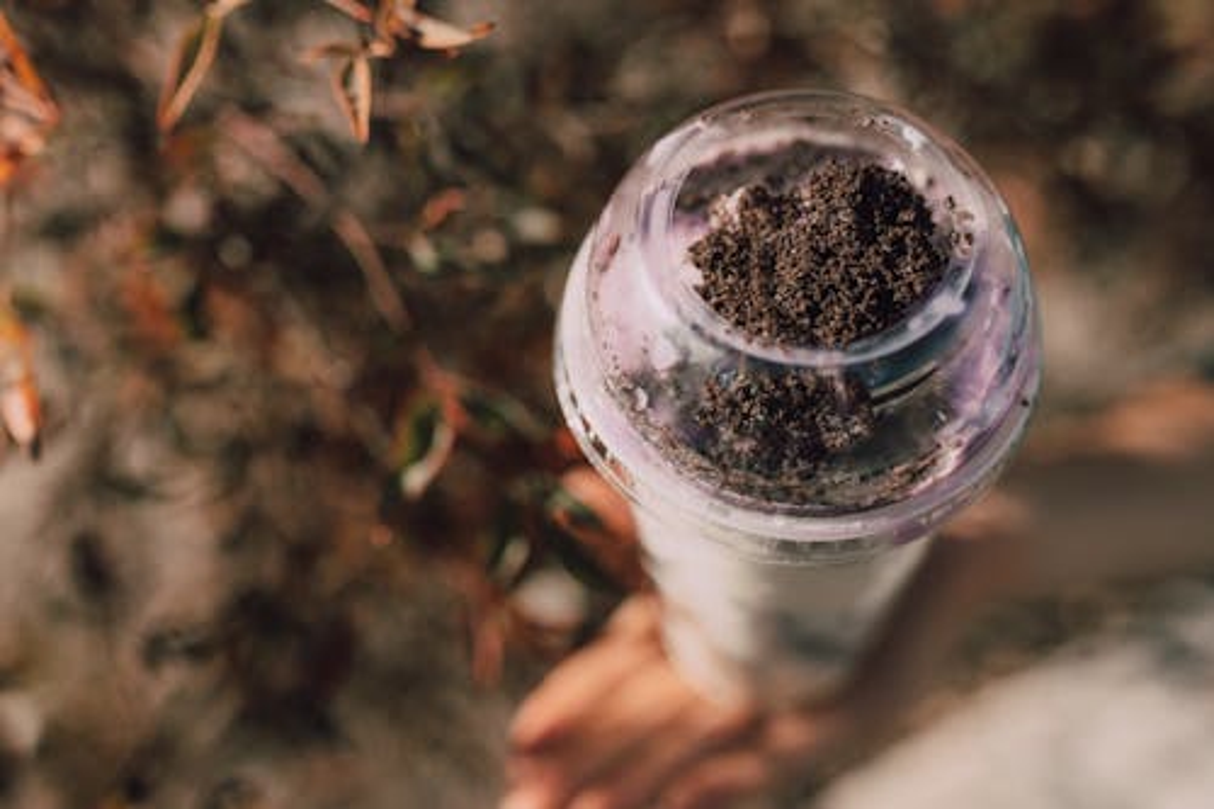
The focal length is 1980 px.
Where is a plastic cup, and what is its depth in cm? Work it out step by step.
Pixel: (911, 380)
Edges: (766, 700), (819, 93)
Size in pixels = √((819 - 766)² + (700 - 93)²) = 609 px
Actual size ≈ 14.7 cm
Distance from the camera = focal length · actual size / size in pixels = 1980 · 14.7 / 609 = 47.8 cm
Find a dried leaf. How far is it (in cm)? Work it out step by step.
Pixel: (188, 69)
Edges: (161, 129), (214, 13)
Size in pixels = √((214 - 161)² + (129 - 13)²) = 128 px
Actual size ≈ 3.4 cm
Distance from the camera = focal length · actual size / size in pixels = 1980 · 3.4 / 128 = 52.6 cm
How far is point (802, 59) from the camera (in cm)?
73.2
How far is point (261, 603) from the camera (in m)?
0.72
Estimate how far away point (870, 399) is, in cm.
46.3
